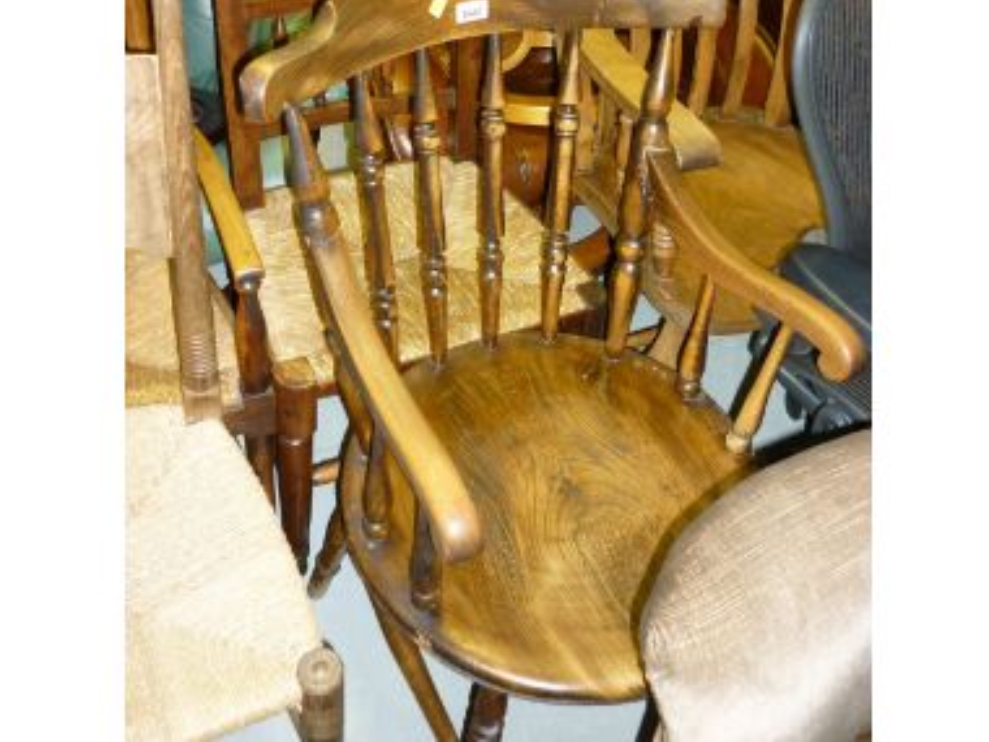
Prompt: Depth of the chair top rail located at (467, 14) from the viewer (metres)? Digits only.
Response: 2.02

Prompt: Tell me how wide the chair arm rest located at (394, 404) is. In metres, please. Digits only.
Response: 0.04

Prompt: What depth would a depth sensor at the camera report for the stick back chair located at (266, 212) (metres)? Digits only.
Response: 2.49

